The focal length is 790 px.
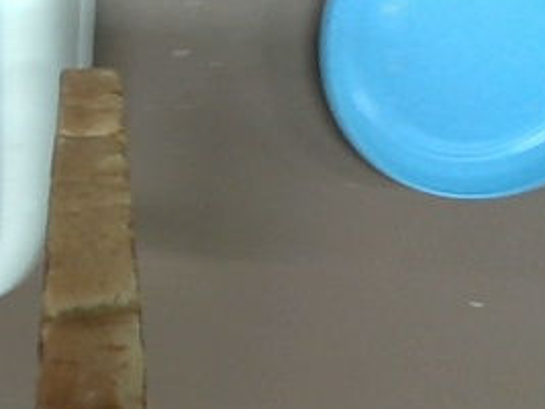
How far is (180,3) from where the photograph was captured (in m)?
0.47

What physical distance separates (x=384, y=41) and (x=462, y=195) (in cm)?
10.8

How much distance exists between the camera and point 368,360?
582mm

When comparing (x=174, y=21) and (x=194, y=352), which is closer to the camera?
(x=174, y=21)

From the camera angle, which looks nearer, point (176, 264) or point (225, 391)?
point (176, 264)

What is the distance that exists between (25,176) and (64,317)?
22.3 centimetres

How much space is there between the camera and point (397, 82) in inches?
19.65

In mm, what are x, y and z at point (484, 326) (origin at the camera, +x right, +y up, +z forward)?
(146, -86, 584)

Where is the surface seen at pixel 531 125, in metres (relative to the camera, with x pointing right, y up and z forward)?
(0.156, 0.048, 0.521)

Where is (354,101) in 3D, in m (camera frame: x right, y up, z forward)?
(0.047, 0.062, 0.493)

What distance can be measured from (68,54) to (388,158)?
22.4 cm

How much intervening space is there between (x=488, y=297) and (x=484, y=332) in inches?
1.08

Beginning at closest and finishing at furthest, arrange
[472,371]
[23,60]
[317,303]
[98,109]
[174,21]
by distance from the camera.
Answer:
[98,109] → [23,60] → [174,21] → [317,303] → [472,371]

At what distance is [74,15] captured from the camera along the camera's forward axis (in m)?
0.39

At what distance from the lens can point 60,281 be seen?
132mm

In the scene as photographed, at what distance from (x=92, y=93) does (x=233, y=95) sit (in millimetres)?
314

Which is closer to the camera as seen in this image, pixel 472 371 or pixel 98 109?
pixel 98 109

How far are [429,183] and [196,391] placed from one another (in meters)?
0.22

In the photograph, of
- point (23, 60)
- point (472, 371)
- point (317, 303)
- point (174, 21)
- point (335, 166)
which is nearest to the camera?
point (23, 60)

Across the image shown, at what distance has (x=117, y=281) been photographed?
0.443 feet

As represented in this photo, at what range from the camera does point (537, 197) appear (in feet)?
1.81

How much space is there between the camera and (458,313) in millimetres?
578

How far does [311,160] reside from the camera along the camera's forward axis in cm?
52.0
